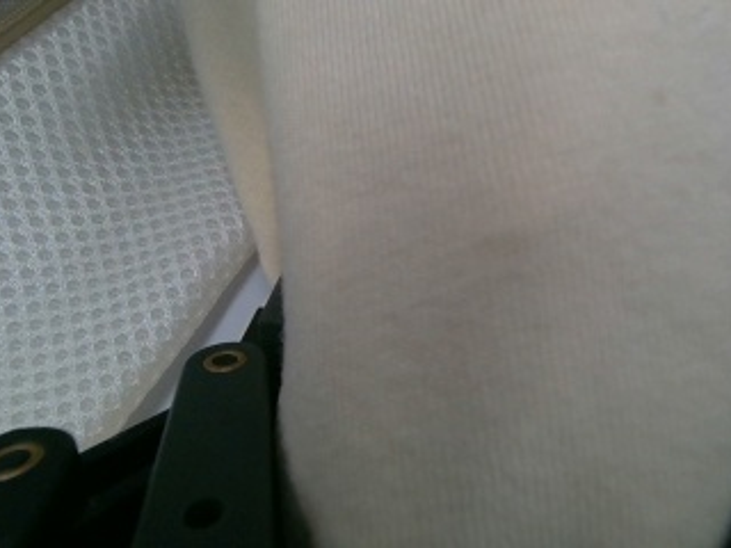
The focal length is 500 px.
dist pixel column 158, row 462 to the cloth at pixel column 517, row 284?
Options: 220 millimetres | 50 millimetres | 24 millimetres | 105 millimetres
50 millimetres
dist pixel column 501, row 170 to pixel column 46, row 213?
Options: 22 millimetres | 48 millimetres | 101 millimetres
101 millimetres
dist pixel column 414, row 275 to pixel column 323, row 81 (millimetres)? A rough figure will do.
28 millimetres
dist pixel column 231, row 355 to pixel column 115, row 179?
Options: 189 millimetres | 340 millimetres | 59 millimetres | 105 millimetres
59 millimetres
The cloth at pixel column 517, row 284 vs pixel column 115, row 179: is the first one nearer the camera?
Options: Yes | No
Yes
